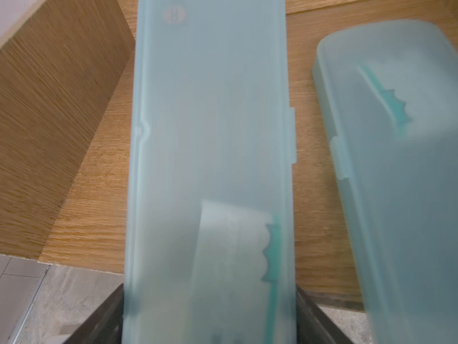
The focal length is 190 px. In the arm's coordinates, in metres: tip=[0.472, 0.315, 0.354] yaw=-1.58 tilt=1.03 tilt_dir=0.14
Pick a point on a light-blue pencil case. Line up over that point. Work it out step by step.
Light-blue pencil case: at (208, 148)
Where the gripper would land: (210, 288)
Offset right in the picture ~ 0.008 m
Offset up in the picture ~ 0.050 m
Picture right, in the arm's axes = (cos(yaw), sin(yaw)) = (cos(-1.58), sin(-1.58)) = (-0.009, -1.000)
Picture up, in the arm's axes = (-sin(yaw), cos(yaw)) = (1.000, -0.009)
Move = offset right * picture right + offset up * picture up = 0.008 * (-0.009, -1.000) + 0.050 * (1.000, -0.009) = (0.050, -0.008) m
Goal = tip + move = (0.472, 0.315) + (0.050, -0.008) = (0.522, 0.307) m
Length of the move = sqrt(0.050**2 + (-0.008)**2) = 0.051 m
Already lined up (within 0.02 m)? 0.051 >= 0.02, so no
